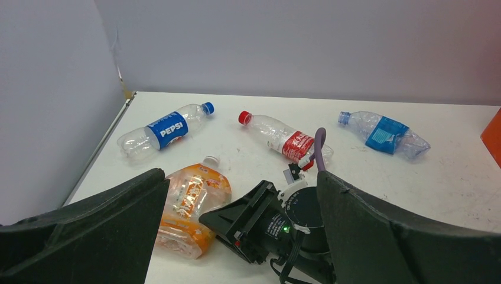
**Question:** Estimate the camera-relative 3D coordinates of the bottle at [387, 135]. Units: cm. Axes: x forward, y left, z up.
**Answer:** (58.7, -31.9, 2.2)

**Question:** What is the 3D position of the blue Pepsi label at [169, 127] relative to the camera, given as x, y, z in cm with axes x forward, y left, z up?
**Answer:** (55.1, 17.1, 3.8)

